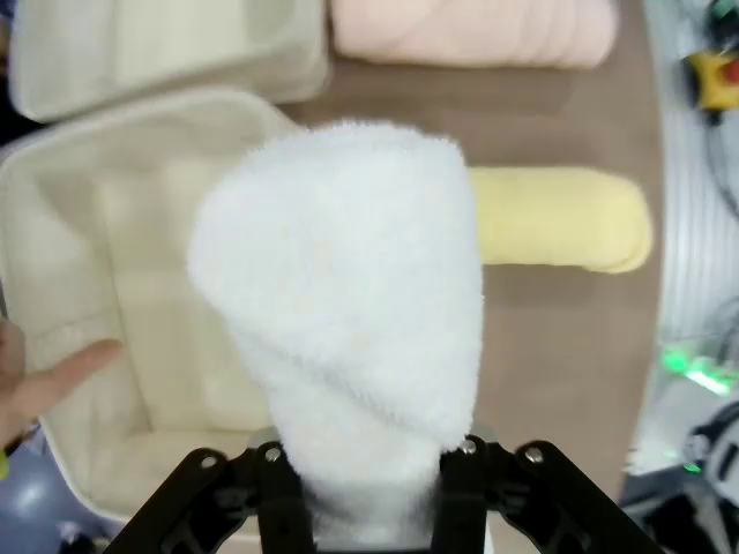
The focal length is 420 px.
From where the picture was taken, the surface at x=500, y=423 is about 381 mm away.
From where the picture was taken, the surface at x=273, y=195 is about 83 mm away.
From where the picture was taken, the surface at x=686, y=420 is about 472 mm away.
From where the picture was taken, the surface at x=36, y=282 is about 245 mm away.
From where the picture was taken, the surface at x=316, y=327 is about 87 mm away.
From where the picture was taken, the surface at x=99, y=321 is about 315 mm away.
